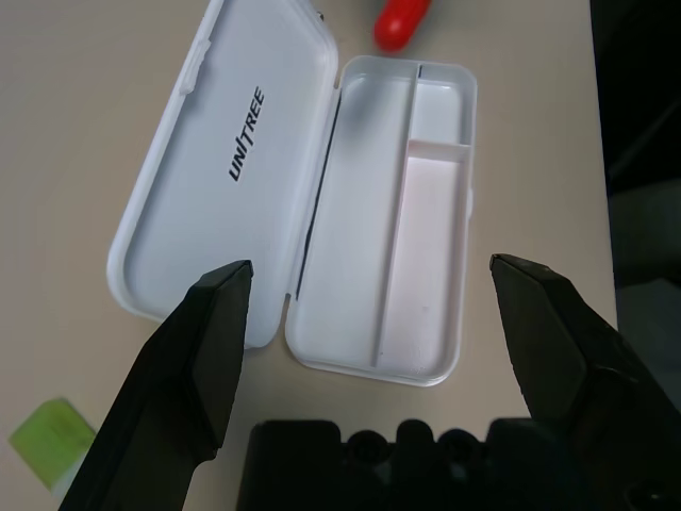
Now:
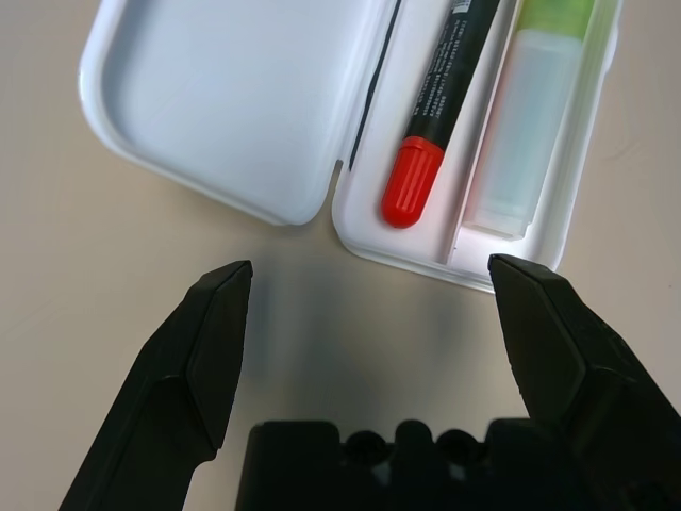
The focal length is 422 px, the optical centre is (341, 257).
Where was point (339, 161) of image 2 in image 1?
[288, 294]
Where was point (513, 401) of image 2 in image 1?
hidden
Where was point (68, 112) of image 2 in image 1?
[60, 269]
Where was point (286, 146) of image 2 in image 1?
hidden
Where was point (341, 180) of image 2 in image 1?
[290, 308]
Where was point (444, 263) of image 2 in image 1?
[375, 366]
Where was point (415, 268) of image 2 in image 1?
[354, 372]
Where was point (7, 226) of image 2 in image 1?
out of view
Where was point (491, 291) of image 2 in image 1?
[414, 383]
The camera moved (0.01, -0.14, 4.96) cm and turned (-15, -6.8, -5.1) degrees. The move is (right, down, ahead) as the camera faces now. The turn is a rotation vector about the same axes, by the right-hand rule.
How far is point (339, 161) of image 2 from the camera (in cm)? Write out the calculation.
In image 1: (288, 294)
Lens distortion: small
With the camera's turn undone = (288, 294) rotated by (15, 6.8, 5.1) degrees = (340, 180)
Shift in y = 180 − 161 = 19 px
Pixels from centre = 180 − 257 = -77 px
Depth = (focal length × move down − pixels from centre × move ahead) ÷ shift = (422 × (-0.14) − (-77) × 4.96) ÷ 19 = (-59.08 − (-381.92)) ÷ 19 = 322.84 ÷ 19 = 17.0 cm
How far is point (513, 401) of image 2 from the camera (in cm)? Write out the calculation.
In image 1: hidden, so can't triangulate
Estimated depth ≈ 15.5 cm
